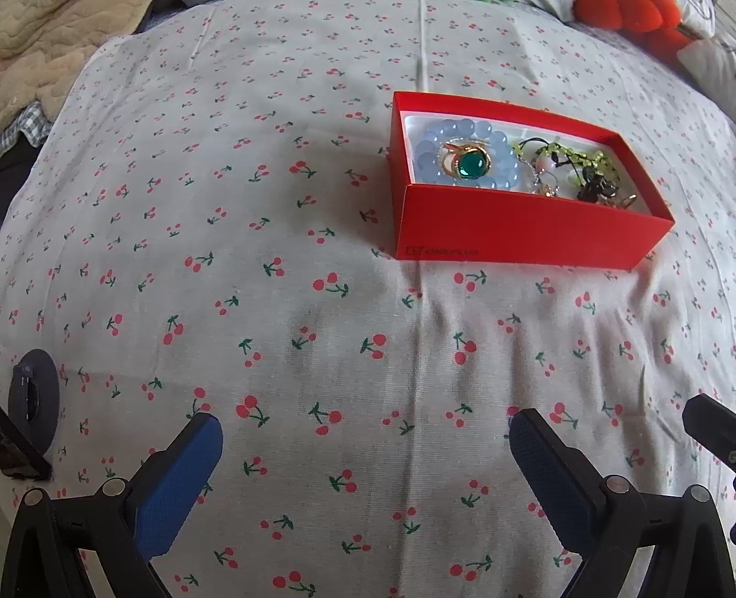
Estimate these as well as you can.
dist the green stone seen at <471, 166> to the point at <240, 327>:
14.9 centimeters
closest to lens, the point at <346, 42> or the red box seen at <514, 229>:
the red box seen at <514, 229>
the point at <392, 498> vs the point at <567, 238> farther:
the point at <567, 238>
the green stone seen at <471, 166> distance to camera:
16.3 centimeters
the point at <273, 54> camera range:
29.5 centimeters
